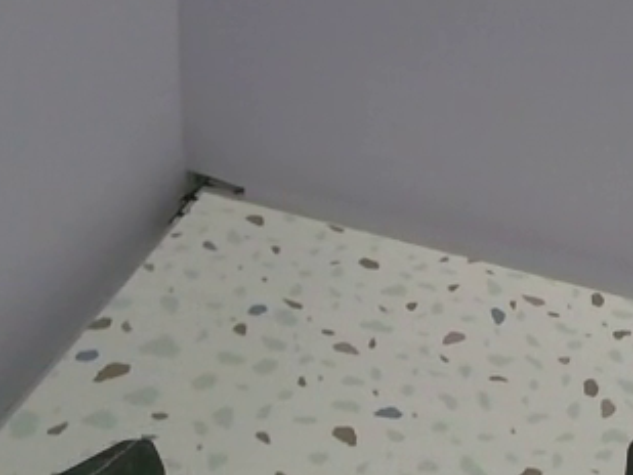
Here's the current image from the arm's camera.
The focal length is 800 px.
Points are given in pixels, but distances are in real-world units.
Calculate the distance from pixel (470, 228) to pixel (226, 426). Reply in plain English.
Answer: They're about 12.6 in apart.
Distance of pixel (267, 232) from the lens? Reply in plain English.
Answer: Looks like 29.2 in.
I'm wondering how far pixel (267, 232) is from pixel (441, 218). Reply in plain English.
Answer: 6.4 in
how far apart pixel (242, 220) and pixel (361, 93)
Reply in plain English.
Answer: Approximately 6.2 in.
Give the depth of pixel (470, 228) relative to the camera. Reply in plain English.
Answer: 29.5 in from the camera.
